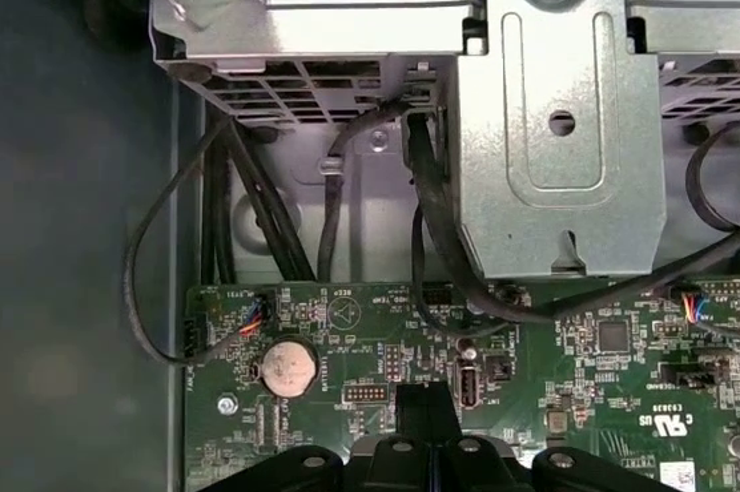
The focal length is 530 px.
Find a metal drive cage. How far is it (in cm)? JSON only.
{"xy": [545, 87], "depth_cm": 12.4}
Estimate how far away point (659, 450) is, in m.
0.198
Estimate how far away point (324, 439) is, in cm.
19.7
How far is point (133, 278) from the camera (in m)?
0.159
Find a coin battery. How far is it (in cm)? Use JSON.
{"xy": [290, 367], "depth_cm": 19.3}
